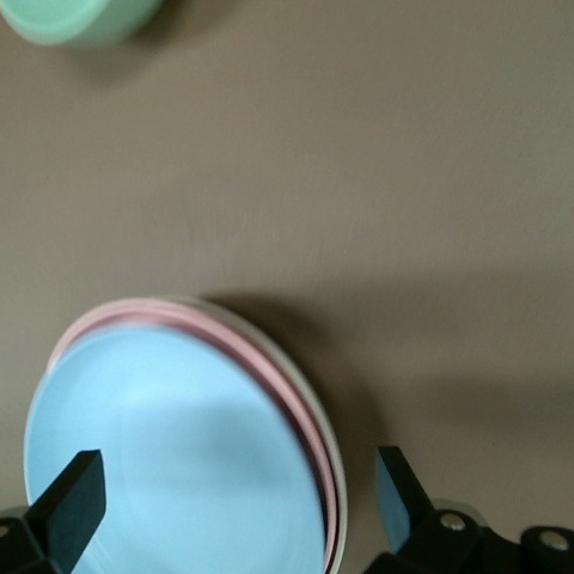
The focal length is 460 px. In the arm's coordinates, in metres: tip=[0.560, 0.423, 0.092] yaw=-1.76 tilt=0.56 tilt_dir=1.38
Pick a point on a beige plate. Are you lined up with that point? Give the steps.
Beige plate: pixel (335, 452)
Going straight down, the gripper lands at: (338, 388)
Offset right in the image: about 0.004 m
Offset up in the image: about -0.030 m
Image right, in the arm's axes = (cos(yaw), sin(yaw)) = (cos(-1.76), sin(-1.76)) = (-0.188, -0.982)
Image up, in the arm's axes = (-sin(yaw), cos(yaw)) = (0.982, -0.188)
Move = offset right * image right + offset up * image up = 0.004 * (-0.188, -0.982) + (-0.030) * (0.982, -0.188) = (-0.030, 0.002) m
Goal = tip + move = (0.560, 0.423) + (-0.030, 0.002) = (0.530, 0.425) m
Distance to move = sqrt((-0.030)^2 + 0.002^2) = 0.030 m
Lined up (within 0.02 m)? 0.030 >= 0.02, so no
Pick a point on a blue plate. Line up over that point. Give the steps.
Blue plate: pixel (173, 455)
Going straight down, the gripper lands at: (338, 388)
Offset right in the image: about -0.092 m
Offset up in the image: about -0.049 m
Image right, in the arm's axes = (cos(yaw), sin(yaw)) = (cos(-1.76), sin(-1.76)) = (-0.188, -0.982)
Image up, in the arm's axes = (-sin(yaw), cos(yaw)) = (0.982, -0.188)
Move = offset right * image right + offset up * image up = -0.092 * (-0.188, -0.982) + (-0.049) * (0.982, -0.188) = (-0.031, 0.100) m
Goal = tip + move = (0.560, 0.423) + (-0.031, 0.100) = (0.529, 0.523) m
Distance to move = sqrt((-0.031)^2 + 0.100^2) = 0.105 m
Lined up to begin with (within 0.02 m)? 0.105 >= 0.02, so no
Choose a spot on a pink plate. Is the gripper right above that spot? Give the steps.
Pink plate: pixel (162, 313)
Going straight down, the gripper lands at: (338, 388)
Offset right in the image: about -0.080 m
Offset up in the image: about 0.038 m
Image right, in the arm's axes = (cos(yaw), sin(yaw)) = (cos(-1.76), sin(-1.76)) = (-0.188, -0.982)
Image up, in the arm's axes = (-sin(yaw), cos(yaw)) = (0.982, -0.188)
Move = offset right * image right + offset up * image up = -0.080 * (-0.188, -0.982) + 0.038 * (0.982, -0.188) = (0.052, 0.071) m
Goal = tip + move = (0.560, 0.423) + (0.052, 0.071) = (0.612, 0.494) m
Distance to move = sqrt(0.052^2 + 0.071^2) = 0.088 m
Lined up (within 0.02 m)? 0.088 >= 0.02, so no
